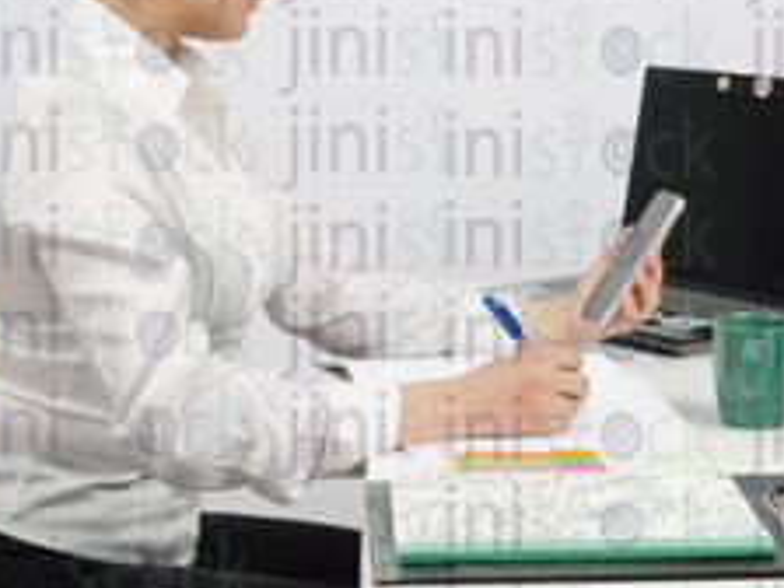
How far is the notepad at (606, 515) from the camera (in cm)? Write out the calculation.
Edges: (391, 518), (757, 515)
Actual size: about 23.9 cm
Apparent size = sqrt((757 - 391)^2 + (518 - 515)^2) = 366 px
Focal length: about 1620 px
Depth = focal length * actual size / apparent size = 1620 * 23.9 / 366 = 105.8 cm
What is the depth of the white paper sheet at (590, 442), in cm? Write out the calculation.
Edges: (330, 365), (715, 466)
Actual size: about 32.1 cm
Apparent size = sqrt((715 - 330)^2 + (466 - 365)^2) = 398 px
Depth = focal length * actual size / apparent size = 1620 * 32.1 / 398 = 130.7 cm
